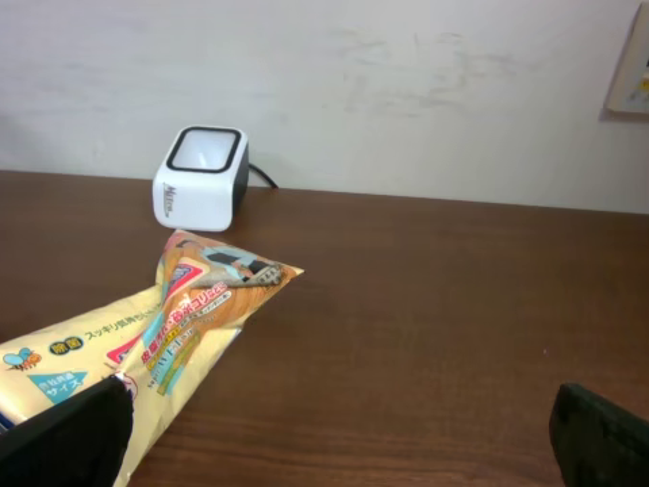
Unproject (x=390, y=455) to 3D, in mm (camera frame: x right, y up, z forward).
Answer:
(41, -131, 269)

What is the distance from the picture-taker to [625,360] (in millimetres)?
351

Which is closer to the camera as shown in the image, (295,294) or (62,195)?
(295,294)

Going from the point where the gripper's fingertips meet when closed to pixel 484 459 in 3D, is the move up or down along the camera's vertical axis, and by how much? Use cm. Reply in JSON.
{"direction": "down", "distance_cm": 10.0}

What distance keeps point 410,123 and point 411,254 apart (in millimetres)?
198

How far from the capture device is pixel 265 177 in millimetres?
632

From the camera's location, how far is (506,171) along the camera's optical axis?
60.4 cm

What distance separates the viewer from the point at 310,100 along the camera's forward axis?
1.888ft

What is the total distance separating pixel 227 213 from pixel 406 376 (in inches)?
10.80

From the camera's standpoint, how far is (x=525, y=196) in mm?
622

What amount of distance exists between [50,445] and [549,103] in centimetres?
62.9

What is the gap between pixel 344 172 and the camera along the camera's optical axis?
2.036 ft

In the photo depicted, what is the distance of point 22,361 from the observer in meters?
0.27

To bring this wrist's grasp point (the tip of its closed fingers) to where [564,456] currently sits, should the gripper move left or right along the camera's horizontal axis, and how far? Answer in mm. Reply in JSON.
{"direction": "right", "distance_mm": 46}

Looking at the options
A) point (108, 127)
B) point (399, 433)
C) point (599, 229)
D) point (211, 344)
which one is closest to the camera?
point (399, 433)

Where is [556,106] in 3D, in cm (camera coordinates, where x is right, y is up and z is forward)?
(30.2, 17.9, 55.7)

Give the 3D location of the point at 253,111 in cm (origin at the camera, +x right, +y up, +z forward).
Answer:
(-9.4, 17.6, 58.6)

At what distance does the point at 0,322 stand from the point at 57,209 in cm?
22.3

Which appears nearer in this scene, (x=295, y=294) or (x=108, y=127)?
(x=295, y=294)

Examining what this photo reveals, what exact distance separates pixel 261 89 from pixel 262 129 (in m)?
0.05

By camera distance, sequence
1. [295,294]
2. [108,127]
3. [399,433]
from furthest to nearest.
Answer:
[108,127]
[295,294]
[399,433]

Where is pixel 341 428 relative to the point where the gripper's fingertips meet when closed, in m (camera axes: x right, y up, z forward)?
(0.008, -0.086, 0.191)

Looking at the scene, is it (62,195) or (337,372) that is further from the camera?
(62,195)

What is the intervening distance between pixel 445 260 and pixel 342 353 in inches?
7.56

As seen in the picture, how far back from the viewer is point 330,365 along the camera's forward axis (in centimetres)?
33.4

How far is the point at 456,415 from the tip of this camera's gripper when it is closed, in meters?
0.23

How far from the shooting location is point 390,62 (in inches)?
21.47
